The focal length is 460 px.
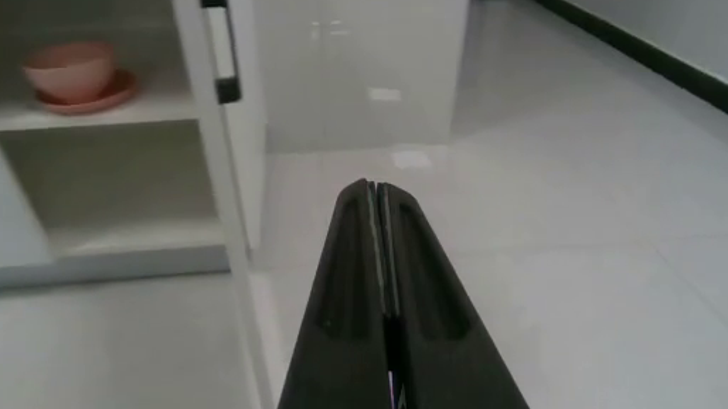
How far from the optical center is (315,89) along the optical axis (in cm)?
141.4

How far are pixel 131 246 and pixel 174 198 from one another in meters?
0.155

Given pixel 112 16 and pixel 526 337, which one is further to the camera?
pixel 112 16

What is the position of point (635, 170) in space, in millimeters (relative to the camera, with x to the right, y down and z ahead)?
(764, -95, 1338)

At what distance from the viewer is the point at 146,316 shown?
933 millimetres

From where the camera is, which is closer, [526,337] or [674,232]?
[526,337]

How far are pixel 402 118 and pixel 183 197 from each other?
77.6 cm

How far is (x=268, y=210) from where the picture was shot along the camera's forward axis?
47.35 inches

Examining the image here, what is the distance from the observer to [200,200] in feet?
3.374

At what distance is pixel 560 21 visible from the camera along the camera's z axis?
2355 millimetres

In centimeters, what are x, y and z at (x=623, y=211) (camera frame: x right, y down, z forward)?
(65.3, 1.9, 119.2)

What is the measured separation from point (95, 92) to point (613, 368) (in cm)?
103.3

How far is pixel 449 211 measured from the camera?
1196mm

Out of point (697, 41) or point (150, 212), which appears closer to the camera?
point (150, 212)

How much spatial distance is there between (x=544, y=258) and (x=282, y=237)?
1.998ft

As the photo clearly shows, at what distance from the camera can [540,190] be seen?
1.264 m

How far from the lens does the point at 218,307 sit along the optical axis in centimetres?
94.9

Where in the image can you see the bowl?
(70, 67)
